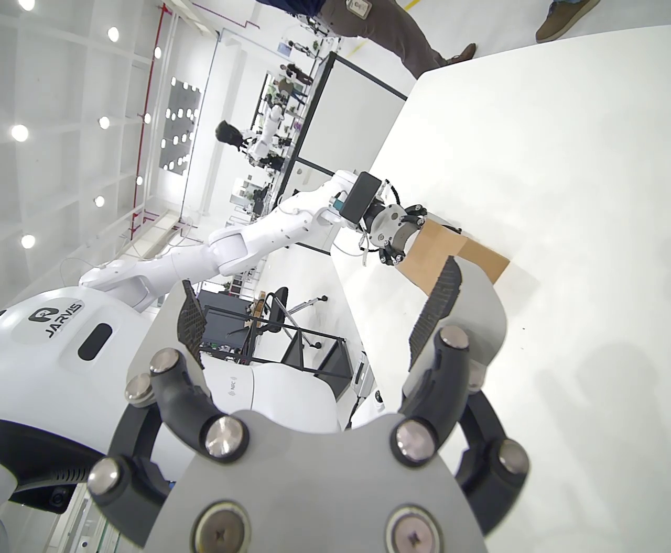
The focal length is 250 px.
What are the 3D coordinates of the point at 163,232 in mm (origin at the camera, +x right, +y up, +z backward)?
(-3681, 814, -5628)

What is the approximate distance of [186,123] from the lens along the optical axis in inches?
216.65

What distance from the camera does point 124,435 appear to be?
6.6 cm

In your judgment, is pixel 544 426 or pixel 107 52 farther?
pixel 107 52

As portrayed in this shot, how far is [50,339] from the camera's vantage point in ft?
1.03

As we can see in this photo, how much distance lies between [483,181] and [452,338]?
1.316 ft

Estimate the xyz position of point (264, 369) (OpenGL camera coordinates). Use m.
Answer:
(-0.129, -0.212, -0.527)

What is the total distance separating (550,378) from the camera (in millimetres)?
229

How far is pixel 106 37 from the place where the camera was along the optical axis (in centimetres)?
380.4

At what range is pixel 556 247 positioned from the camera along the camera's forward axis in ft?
0.85

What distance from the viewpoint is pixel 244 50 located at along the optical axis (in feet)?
16.86

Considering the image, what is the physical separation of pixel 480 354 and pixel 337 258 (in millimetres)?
739

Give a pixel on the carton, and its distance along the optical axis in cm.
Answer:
[446,248], 30.7 cm

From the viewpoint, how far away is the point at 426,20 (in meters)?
2.22

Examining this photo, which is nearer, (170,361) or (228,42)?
(170,361)

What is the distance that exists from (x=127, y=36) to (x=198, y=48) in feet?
4.58

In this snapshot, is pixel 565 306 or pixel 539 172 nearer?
pixel 565 306

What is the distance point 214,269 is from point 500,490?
591mm
